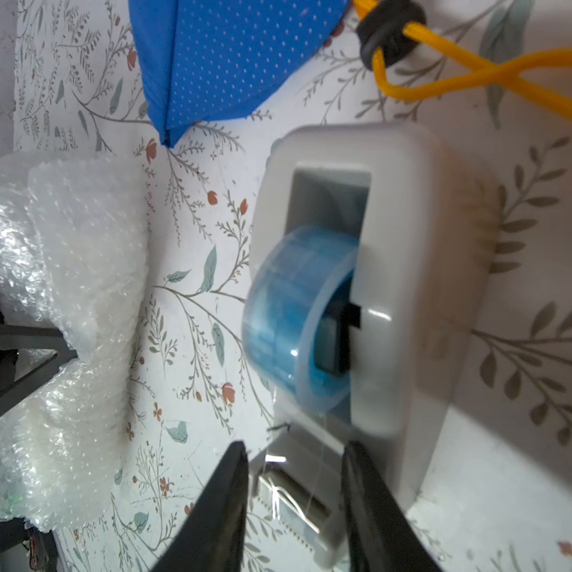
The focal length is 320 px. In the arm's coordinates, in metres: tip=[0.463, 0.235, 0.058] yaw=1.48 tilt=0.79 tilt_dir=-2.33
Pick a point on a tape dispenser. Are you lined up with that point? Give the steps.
Tape dispenser: pixel (412, 248)
Where the gripper would land, going straight down: (322, 445)
Gap right in the image ≈ 0.036 m
Gap up in the image ≈ 0.057 m
Image right, in the arm's axes = (cos(yaw), sin(yaw)) = (cos(1.48), sin(1.48)) = (0.091, 0.996)
Image up, in the arm's axes = (-sin(yaw), cos(yaw)) = (-0.996, 0.091)
Move = gap right · image right + gap up · image up = 0.036 · (0.091, 0.996) + 0.057 · (-0.996, 0.091) = (-0.053, 0.041) m
New position = tip + move = (0.463, 0.235) + (-0.053, 0.041) = (0.410, 0.276) m
Length of the move = √((-0.053)² + 0.041²) = 0.067 m
Lined up (within 0.02 m)? 0.067 ≥ 0.02, so no
